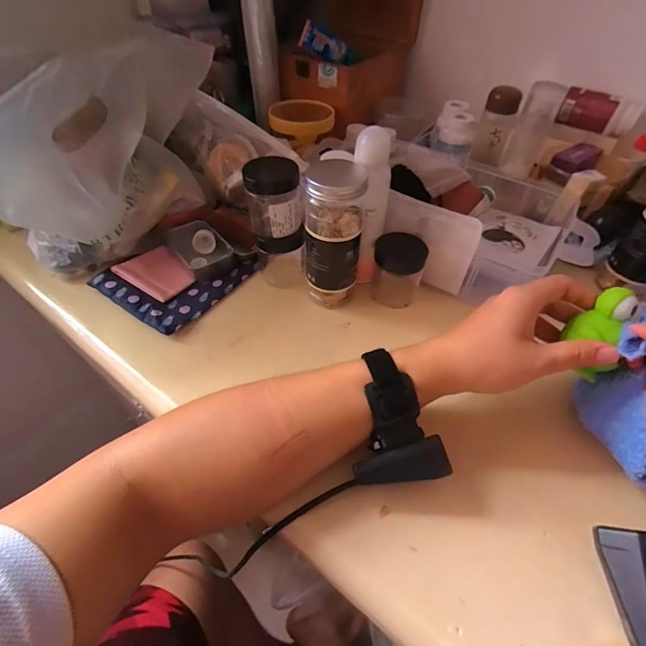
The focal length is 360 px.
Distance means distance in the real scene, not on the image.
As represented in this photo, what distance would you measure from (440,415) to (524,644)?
159 mm

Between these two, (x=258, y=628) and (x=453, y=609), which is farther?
(x=258, y=628)

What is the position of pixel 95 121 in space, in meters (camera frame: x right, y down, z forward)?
(-0.239, -0.212, 0.380)

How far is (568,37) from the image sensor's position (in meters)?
0.581

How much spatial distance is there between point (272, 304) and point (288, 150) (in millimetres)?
216

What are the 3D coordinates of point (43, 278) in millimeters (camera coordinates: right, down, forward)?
(-350, -56, 452)

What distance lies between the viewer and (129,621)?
1.523 feet

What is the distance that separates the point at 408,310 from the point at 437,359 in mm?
170

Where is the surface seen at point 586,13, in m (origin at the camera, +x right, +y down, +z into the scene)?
(0.403, -0.474, 0.552)

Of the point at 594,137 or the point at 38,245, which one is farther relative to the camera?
the point at 594,137

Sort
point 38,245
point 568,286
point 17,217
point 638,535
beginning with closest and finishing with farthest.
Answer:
1. point 638,535
2. point 568,286
3. point 17,217
4. point 38,245

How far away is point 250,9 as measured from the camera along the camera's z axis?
528mm

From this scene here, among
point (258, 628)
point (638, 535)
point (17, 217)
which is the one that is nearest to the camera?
point (638, 535)

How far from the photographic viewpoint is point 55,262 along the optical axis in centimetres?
43.0

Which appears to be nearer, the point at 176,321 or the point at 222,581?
the point at 176,321

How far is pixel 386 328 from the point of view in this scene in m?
0.416

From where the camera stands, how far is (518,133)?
19.97 inches

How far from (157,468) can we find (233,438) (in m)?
0.052

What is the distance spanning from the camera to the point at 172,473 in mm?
238

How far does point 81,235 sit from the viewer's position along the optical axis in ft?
1.427

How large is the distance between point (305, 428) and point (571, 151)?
505 millimetres

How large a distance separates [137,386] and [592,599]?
15.83 inches

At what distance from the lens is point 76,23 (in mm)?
417
